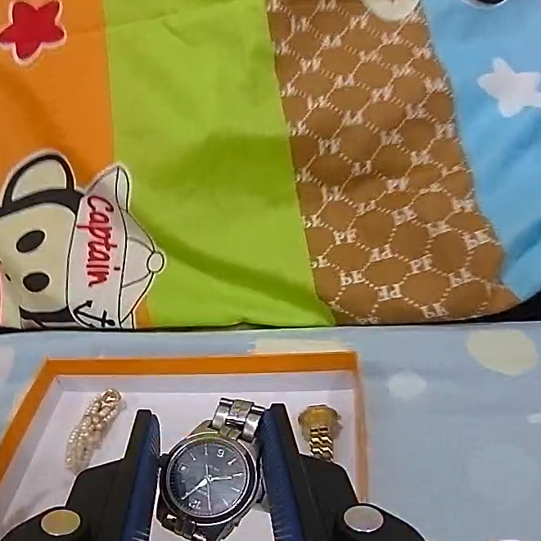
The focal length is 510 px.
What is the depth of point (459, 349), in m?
0.309
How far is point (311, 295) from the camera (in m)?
0.382
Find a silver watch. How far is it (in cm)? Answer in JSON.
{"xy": [210, 475], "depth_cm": 11.6}
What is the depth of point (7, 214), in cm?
42.7
